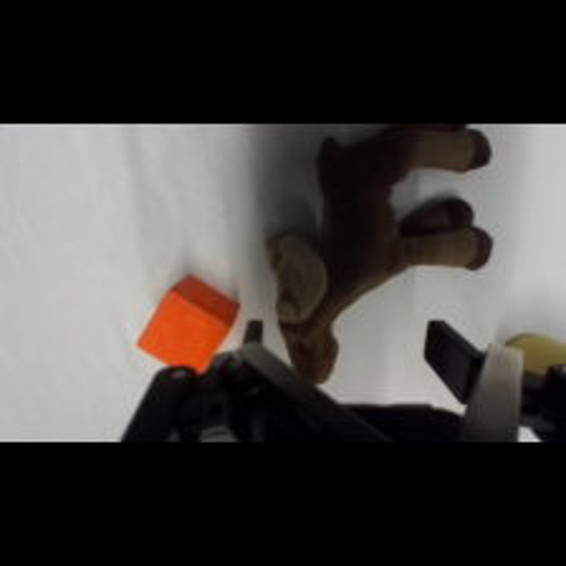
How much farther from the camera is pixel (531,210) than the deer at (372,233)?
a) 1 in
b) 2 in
b
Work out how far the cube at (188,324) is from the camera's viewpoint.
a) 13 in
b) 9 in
b
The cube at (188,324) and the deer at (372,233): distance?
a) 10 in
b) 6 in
b
